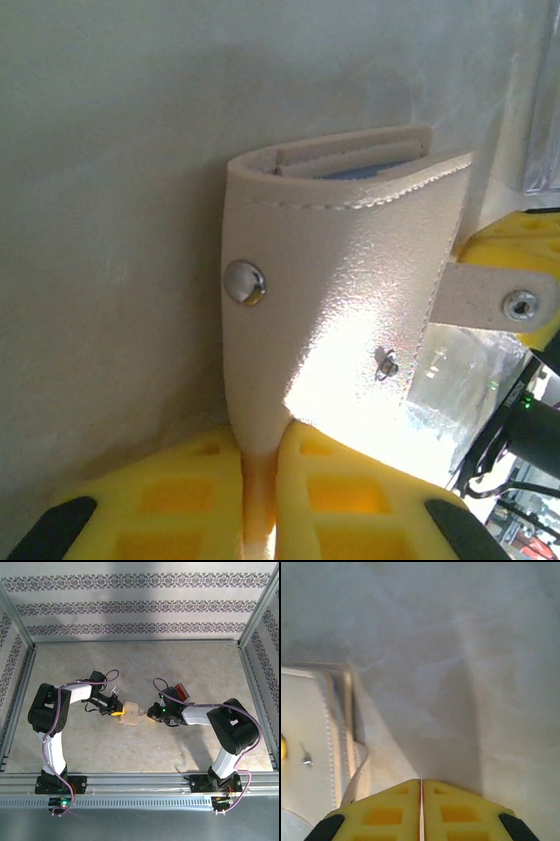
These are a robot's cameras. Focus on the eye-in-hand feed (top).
The straight-line distance between the gripper tips and the tan wallet at [345, 290] is 0.04 m.
The straight-line distance between the gripper tips and the metal snap stud at [245, 282] is 0.04 m.
